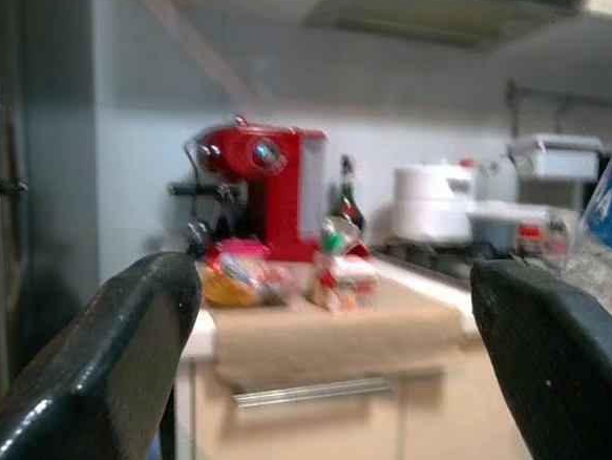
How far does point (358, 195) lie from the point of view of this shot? It's roughly 1.154 m from the lens.
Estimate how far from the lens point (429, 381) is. Point (429, 381) sits about 0.618 m away.
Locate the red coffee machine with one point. (267, 191)
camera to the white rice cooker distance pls Roughly 0.943 m.
